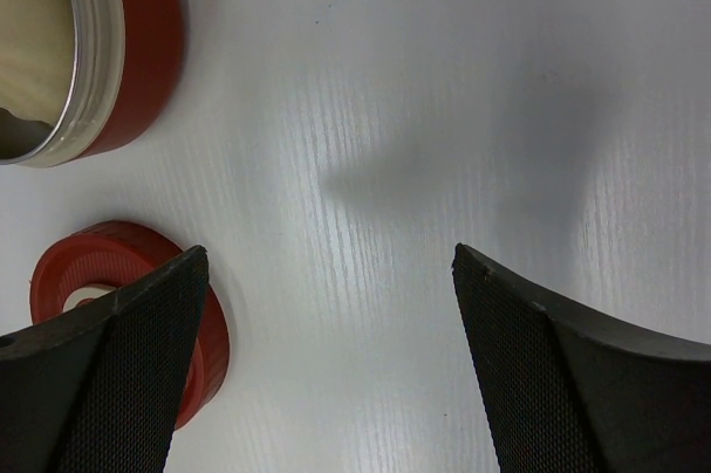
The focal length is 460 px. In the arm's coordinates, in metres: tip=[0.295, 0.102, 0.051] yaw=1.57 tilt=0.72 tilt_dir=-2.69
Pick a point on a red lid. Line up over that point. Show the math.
Red lid: pixel (114, 253)
Going straight down, the gripper lands at: (366, 221)
Gap right in the picture ≈ -0.127 m
Gap up in the picture ≈ -0.026 m
Picture right, in the arm's axes = (cos(yaw), sin(yaw)) = (cos(1.57), sin(1.57)) = (0.001, 1.000)
Picture up, in the arm's axes = (-sin(yaw), cos(yaw)) = (-1.000, 0.001)
Move = gap right · picture right + gap up · picture up = -0.127 · (0.001, 1.000) + (-0.026) · (-1.000, 0.001) = (0.026, -0.127) m
New position = tip + move = (0.295, 0.102) + (0.026, -0.127) = (0.321, -0.025) m
Distance to move = √(0.026² + (-0.127)²) = 0.130 m
Lined up to begin with (within 0.02 m)? 0.130 ≥ 0.02, so no
